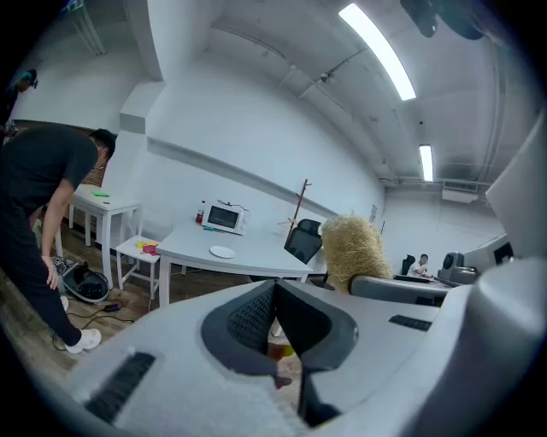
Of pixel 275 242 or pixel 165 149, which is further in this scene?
pixel 275 242

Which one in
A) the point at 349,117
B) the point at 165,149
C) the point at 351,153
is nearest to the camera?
the point at 165,149

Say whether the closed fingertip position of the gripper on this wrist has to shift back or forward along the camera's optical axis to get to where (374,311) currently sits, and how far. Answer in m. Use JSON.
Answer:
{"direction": "back", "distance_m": 0.064}

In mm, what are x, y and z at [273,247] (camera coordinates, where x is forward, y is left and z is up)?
(1235, -3, -289)

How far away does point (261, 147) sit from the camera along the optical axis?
1579 mm

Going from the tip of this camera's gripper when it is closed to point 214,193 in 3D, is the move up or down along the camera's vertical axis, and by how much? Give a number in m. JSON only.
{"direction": "up", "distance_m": 0.361}

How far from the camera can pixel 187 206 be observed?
1410 mm

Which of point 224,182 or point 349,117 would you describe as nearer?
point 224,182

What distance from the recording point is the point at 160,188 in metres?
1.235

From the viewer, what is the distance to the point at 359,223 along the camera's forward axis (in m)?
0.117

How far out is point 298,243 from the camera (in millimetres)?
1548

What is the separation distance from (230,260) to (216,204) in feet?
2.153

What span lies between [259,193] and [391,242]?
4204 millimetres

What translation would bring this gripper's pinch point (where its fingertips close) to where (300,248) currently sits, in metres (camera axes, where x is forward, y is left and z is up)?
(1.372, -0.309, -0.318)

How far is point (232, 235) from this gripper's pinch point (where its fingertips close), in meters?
1.140

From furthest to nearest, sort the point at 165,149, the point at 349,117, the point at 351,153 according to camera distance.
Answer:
the point at 351,153
the point at 349,117
the point at 165,149

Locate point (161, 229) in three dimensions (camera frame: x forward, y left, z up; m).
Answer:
(1.234, 1.310, -0.137)

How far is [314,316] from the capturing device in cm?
6.3

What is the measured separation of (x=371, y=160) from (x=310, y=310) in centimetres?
381.2

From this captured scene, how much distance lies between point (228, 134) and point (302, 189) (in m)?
1.256

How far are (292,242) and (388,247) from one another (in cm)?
368.2

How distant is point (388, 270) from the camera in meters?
0.095

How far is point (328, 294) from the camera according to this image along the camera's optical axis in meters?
0.079

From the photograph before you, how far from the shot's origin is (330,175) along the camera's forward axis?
2185mm

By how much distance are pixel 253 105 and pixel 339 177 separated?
1955 millimetres

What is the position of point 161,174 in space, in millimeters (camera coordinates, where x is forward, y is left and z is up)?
(1218, 1352, 519)

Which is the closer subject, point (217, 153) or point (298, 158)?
point (217, 153)
